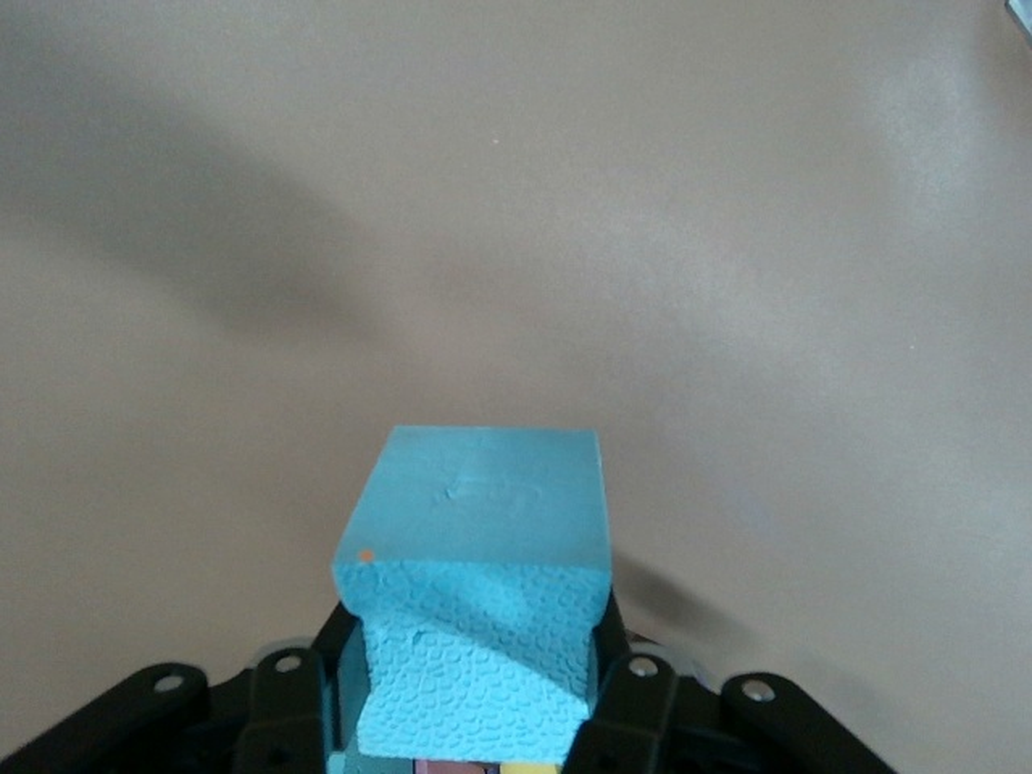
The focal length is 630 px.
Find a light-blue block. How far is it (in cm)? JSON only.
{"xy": [471, 565], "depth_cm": 12.5}
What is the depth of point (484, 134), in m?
0.311
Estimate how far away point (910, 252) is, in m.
0.373
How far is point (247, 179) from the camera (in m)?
0.302
